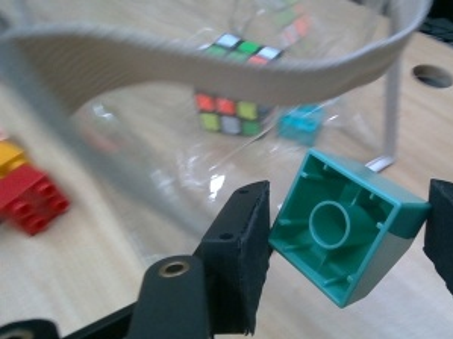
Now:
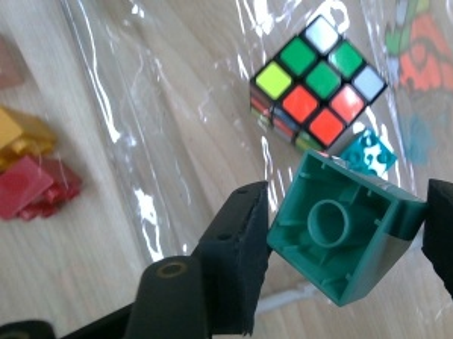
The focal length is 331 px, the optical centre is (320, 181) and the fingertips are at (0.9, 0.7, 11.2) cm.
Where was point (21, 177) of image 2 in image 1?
[16, 177]
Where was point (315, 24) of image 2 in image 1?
[223, 38]
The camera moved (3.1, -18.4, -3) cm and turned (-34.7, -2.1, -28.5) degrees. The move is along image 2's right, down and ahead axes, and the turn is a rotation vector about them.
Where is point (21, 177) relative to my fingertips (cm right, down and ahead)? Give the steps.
Match in image 1: (16, 177)
Lens distortion: small
Without the rotation = (16, 177) rotated by (34.7, 2.1, 28.5) degrees = (30, -265)
Disparity in y = -265 - 177 = -442 px
Pixels from centre = -265 - 181 = -446 px
Depth = (focal length · move down - pixels from centre · move ahead) / disparity = (331 · (-18.4) - (-446) · (-3)) / (-442) = (-6090.4 - 1338) / (-442) = -7428.4 / (-442) = 16.8 cm
Right of the camera = (x - centre x) · depth / focal length = (21 - 320) · 16.8 / 331 = -15.2 cm
Down from the camera = (y - centre y) · depth / focal length = (177 - 181) · 16.8 / 331 = -0.2 cm
Offset = (right, down, depth) - fingertips = (-15.2, -0.2, 16.8) - (0.9, 0.7, 11.2) = (-16.1, -0.9, 5.6) cm
If I closed now, would that point be between the fingertips? no
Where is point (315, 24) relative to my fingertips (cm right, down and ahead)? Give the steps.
Match in image 1: (223, 38)
Lens distortion: small
Without the rotation = (223, 38) rotated by (34.7, 2.1, 28.5) degrees = (384, -403)
Disparity in y = -403 - 24 = -427 px
Pixels from centre = -403 - 181 = -584 px
Depth = (focal length · move down - pixels from centre · move ahead) / disparity = (331 · (-18.4) - (-584) · (-3)) / (-427) = (-6090.4 - 1752) / (-427) = -7842.4 / (-427) = 18.4 cm
Right of the camera = (x - centre x) · depth / focal length = (315 - 320) · 18.4 / 331 = -0.3 cm
Down from the camera = (y - centre y) · depth / focal length = (24 - 181) · 18.4 / 331 = -8.7 cm
Offset = (right, down, depth) - fingertips = (-0.3, -8.7, 18.4) - (0.9, 0.7, 11.2) = (-1.2, -9.4, 7.2) cm
If I closed now, would that point be between the fingertips? no
